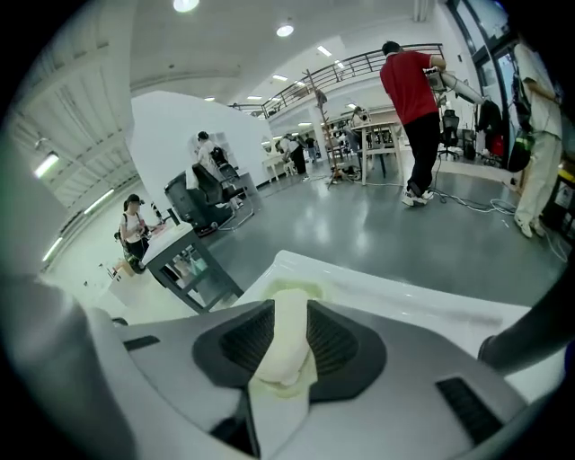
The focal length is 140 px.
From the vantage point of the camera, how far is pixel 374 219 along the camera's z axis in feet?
3.62

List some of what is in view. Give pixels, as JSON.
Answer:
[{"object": "soap dish", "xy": [318, 290]}, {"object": "white table", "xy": [403, 302]}]

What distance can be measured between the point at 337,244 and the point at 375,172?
196.5cm

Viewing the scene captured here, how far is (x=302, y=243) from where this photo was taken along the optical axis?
46.50 inches

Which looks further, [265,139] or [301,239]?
[265,139]

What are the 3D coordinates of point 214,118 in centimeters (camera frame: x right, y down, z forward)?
(-196.8, -295.0, 263.4)

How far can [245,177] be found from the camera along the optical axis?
10.620 ft

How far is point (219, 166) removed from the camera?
2.23 meters

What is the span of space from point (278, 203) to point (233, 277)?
1.52m

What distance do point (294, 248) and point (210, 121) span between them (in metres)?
3.83

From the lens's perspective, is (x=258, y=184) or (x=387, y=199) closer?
(x=387, y=199)

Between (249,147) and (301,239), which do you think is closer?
(301,239)

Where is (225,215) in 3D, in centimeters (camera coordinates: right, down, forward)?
(-114.1, -29.1, 227.2)

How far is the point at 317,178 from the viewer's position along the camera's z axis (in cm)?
294.8

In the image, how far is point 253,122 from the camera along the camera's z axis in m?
3.71

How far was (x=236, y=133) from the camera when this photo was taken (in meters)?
3.25

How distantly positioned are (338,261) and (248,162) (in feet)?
12.90

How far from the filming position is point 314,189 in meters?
2.35
